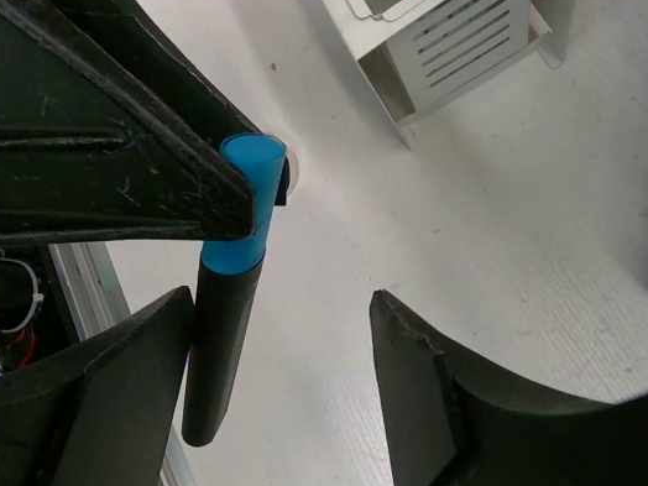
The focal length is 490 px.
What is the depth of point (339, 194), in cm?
34.9
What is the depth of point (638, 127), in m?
0.282
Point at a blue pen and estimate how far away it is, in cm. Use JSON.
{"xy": [231, 265], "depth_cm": 12.8}
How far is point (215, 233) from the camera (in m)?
0.118
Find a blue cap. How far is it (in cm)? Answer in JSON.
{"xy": [256, 155], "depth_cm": 12.0}
